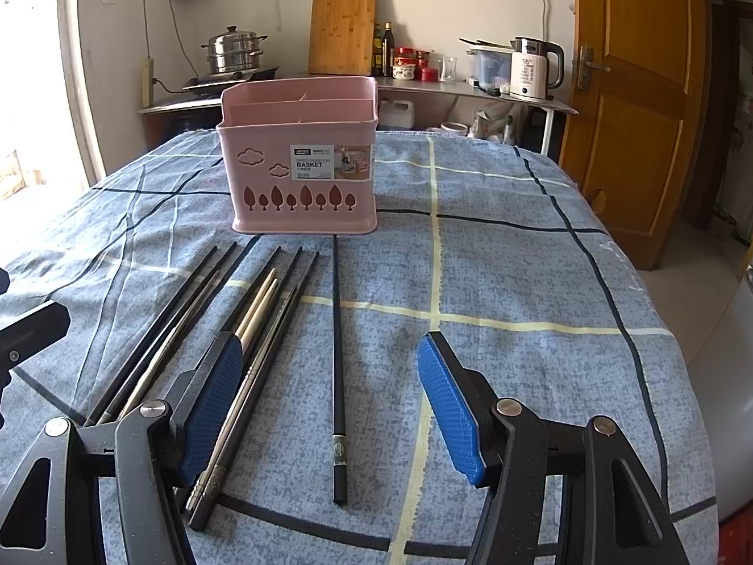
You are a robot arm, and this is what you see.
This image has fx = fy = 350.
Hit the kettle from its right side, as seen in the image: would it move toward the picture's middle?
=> yes
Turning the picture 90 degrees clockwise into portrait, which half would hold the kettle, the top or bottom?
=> bottom
